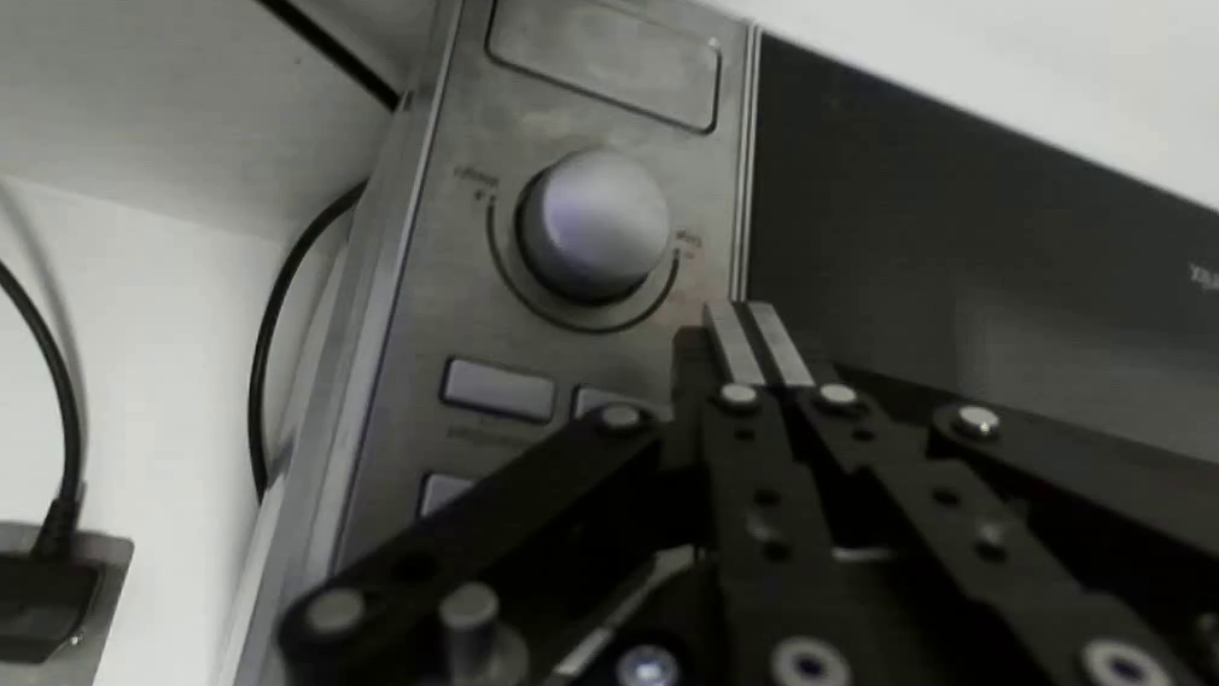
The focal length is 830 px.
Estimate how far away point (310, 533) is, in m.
0.150
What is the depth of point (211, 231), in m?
0.445
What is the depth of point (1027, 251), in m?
0.238
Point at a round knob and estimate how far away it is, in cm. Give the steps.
Position in the image: (596, 221)
Edges: (534, 279), (651, 177)
Size in pixels = sqrt((651 - 534)^2 + (279 - 177)^2) = 155 px
Physical size ≈ 3.3 cm
Depth = focal length * physical size / size in pixels = 830 * 3.3 / 155 = 17.7 cm
